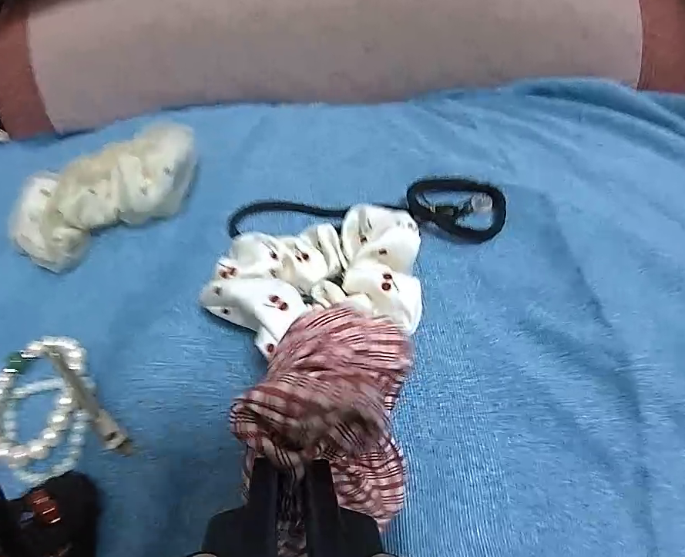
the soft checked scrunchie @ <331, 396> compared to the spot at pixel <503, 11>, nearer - the soft checked scrunchie @ <331, 396>
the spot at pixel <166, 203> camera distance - 0.268 m
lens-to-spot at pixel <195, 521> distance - 0.150 m
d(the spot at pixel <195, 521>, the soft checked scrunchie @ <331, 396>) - 0.077 m
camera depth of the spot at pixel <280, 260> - 0.200 m
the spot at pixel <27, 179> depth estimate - 0.343 m
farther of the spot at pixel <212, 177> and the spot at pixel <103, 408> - the spot at pixel <212, 177>
